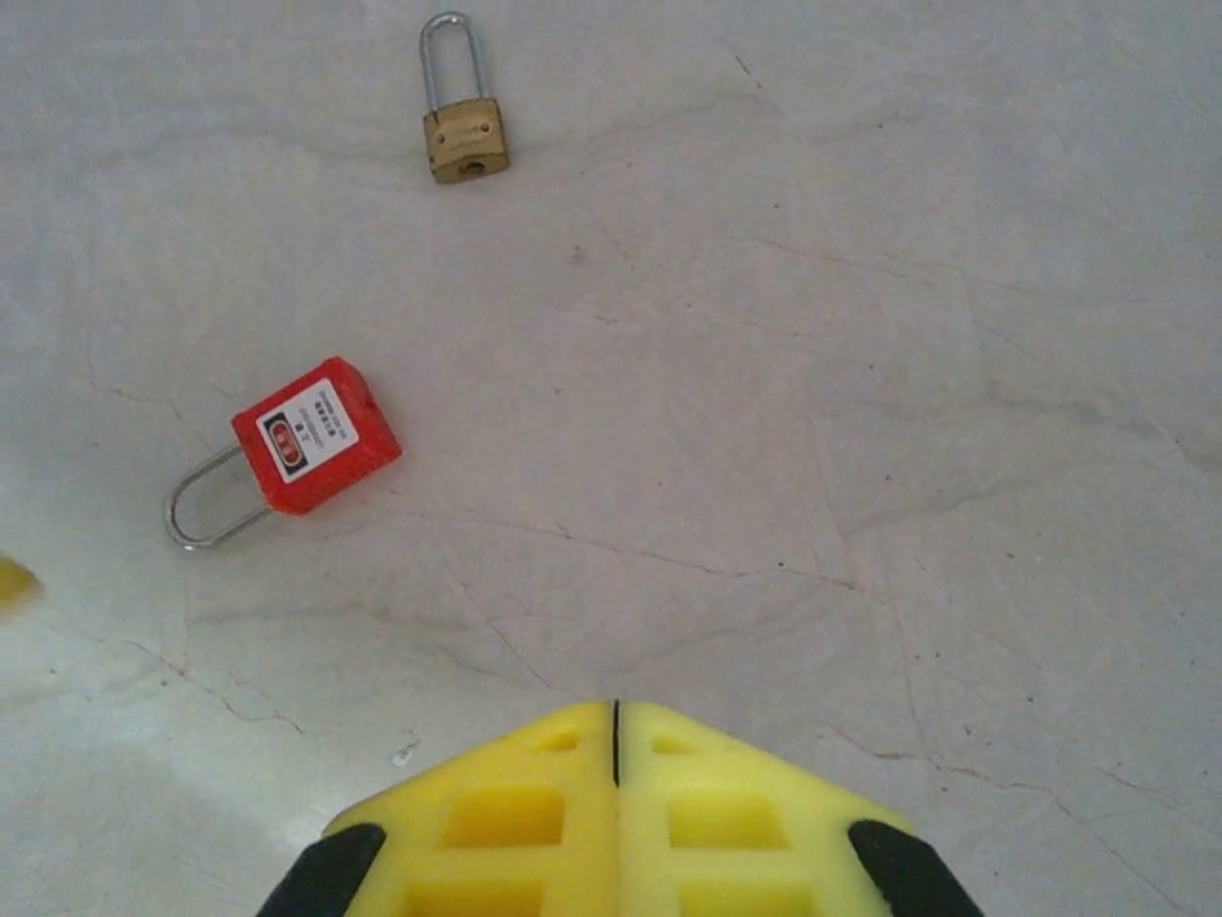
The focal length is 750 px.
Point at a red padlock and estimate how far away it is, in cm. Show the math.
Location: (316, 438)
Edge pixels: (240, 413), (301, 514)
Apparent size = sqrt((301 - 240)^2 + (514 - 413)^2) = 118 px
Real size ≈ 4.2 cm
Depth = focal length * real size / apparent size = 750 * 4.2 / 118 = 26.7 cm
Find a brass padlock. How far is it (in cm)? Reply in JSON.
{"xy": [464, 132], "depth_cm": 28.4}
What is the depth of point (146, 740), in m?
0.265
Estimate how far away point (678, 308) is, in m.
0.273
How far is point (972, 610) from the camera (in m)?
0.241
